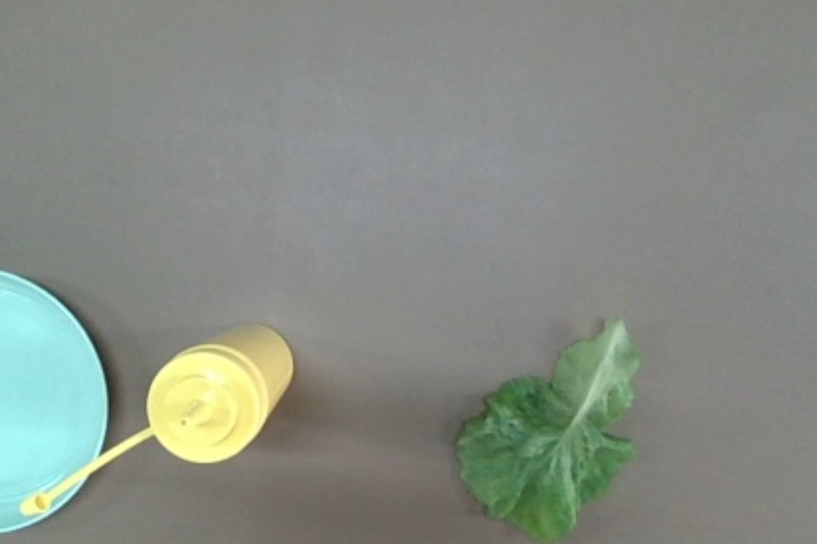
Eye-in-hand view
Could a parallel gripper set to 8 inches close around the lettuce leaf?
Yes.

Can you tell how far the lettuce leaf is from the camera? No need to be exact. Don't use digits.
Twenty-two inches.

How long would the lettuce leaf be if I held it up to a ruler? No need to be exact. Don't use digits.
Seven inches.

